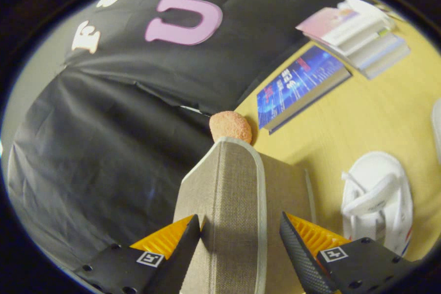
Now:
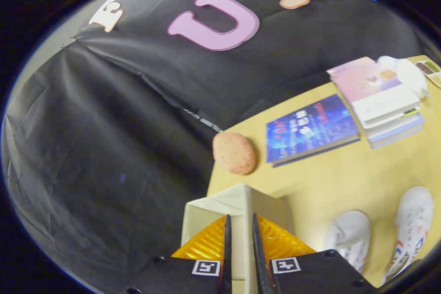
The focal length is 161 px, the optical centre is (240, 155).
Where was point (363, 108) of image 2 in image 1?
[332, 38]
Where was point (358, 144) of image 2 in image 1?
[353, 79]
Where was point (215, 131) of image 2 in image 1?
hidden
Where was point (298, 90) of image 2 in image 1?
[284, 58]
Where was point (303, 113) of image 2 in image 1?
[287, 71]
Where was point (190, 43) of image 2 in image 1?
[170, 44]
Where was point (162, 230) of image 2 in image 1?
hidden
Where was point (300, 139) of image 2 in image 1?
[287, 94]
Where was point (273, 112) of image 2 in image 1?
[263, 83]
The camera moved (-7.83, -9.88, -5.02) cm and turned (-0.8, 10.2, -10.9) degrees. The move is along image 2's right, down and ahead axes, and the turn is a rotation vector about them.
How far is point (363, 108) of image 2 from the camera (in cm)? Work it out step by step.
Match in image 1: (332, 38)
Lens distortion: too large to triangulate
Depth by eye ≈ 24.1 cm
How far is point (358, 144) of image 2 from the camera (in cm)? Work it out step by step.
Match in image 1: (353, 79)
Lens distortion: too large to triangulate
Depth by eye ≈ 30.4 cm
